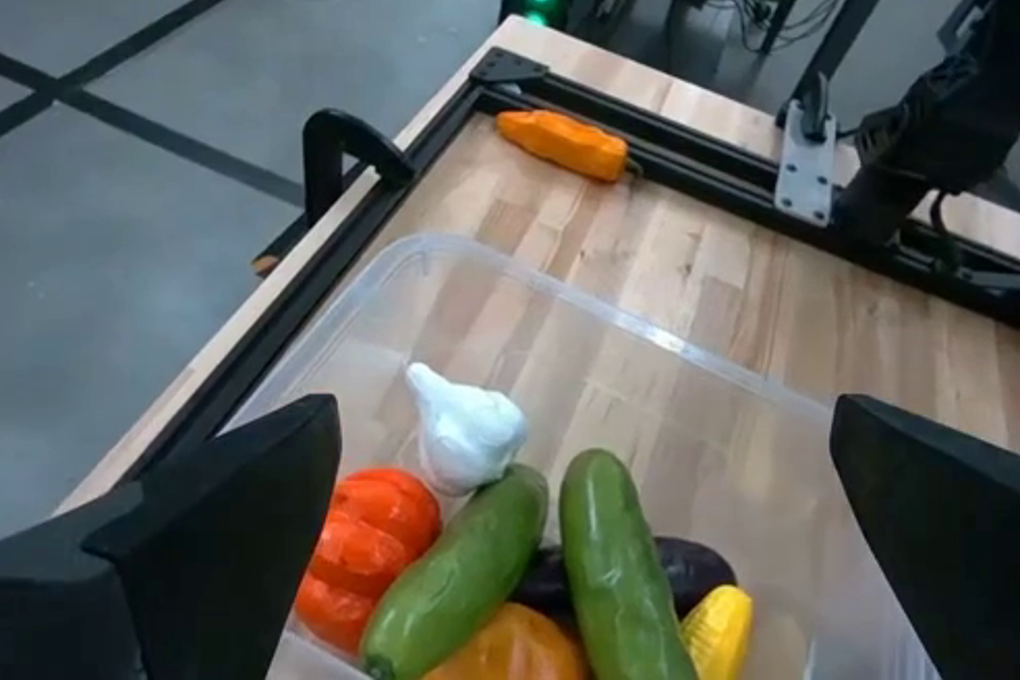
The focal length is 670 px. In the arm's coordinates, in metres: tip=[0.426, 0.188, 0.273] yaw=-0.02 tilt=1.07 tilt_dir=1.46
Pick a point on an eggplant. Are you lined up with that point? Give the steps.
Eggplant: pixel (697, 569)
Where the gripper would land if it went straight down: below the picture
Gap right in the picture ≈ 0.114 m
Gap up in the picture ≈ 0.070 m
Picture right, in the arm's axes = (cos(yaw), sin(yaw)) = (cos(-0.02), sin(-0.02)) = (1.000, -0.020)
Picture up, in the arm's axes = (-sin(yaw), cos(yaw)) = (0.020, 1.000)
Move = gap right × picture right + gap up × picture up = 0.114 × (1.000, -0.020) + 0.070 × (0.020, 1.000) = (0.115, 0.068) m
New position = tip + move = (0.426, 0.188) + (0.115, 0.068) = (0.541, 0.256) m
Length of the move = √(0.115² + 0.068²) = 0.134 m
Lined up (within 0.02 m)? 0.134 ≥ 0.02, so no
